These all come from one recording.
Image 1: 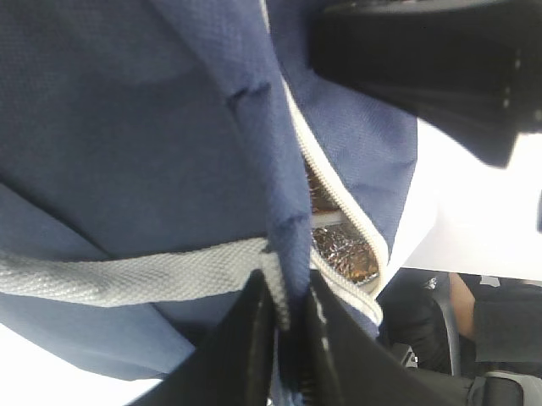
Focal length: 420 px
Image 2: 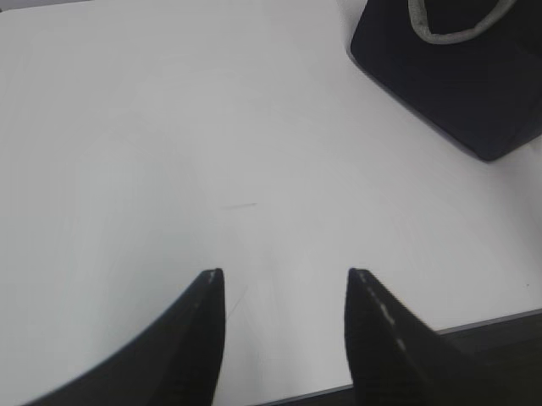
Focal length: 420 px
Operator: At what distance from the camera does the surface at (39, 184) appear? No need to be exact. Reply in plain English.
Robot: 459 mm.
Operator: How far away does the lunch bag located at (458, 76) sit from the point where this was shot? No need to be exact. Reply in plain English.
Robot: Somewhere near 442 mm.
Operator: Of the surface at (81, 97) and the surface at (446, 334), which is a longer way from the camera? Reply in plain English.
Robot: The surface at (81, 97) lies farther out.
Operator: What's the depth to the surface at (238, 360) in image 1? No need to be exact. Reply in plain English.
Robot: 73 mm.
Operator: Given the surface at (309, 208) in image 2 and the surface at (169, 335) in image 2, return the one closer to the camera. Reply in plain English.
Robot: I'd say the surface at (169, 335) in image 2.
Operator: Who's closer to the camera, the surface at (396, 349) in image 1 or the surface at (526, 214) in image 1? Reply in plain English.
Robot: Should be the surface at (396, 349) in image 1.
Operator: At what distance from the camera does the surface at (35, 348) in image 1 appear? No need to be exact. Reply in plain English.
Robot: Approximately 266 mm.
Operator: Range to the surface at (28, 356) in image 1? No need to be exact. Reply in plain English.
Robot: Somewhere near 263 mm.
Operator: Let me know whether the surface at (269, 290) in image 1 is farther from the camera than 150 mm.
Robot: No
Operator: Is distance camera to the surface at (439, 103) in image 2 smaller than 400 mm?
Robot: No
